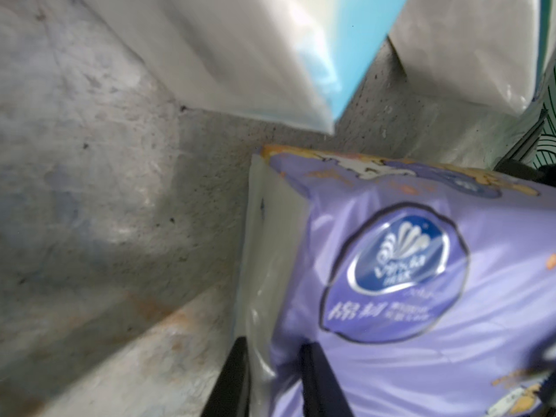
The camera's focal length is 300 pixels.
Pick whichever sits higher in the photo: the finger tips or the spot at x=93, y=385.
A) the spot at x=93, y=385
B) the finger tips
B

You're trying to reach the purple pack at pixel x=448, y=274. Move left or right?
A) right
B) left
A

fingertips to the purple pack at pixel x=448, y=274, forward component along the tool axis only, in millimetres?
8 mm

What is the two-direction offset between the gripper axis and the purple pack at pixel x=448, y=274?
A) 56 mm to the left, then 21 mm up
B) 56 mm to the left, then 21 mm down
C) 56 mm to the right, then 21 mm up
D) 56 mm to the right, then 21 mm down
C

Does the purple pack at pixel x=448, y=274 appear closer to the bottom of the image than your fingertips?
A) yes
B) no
B

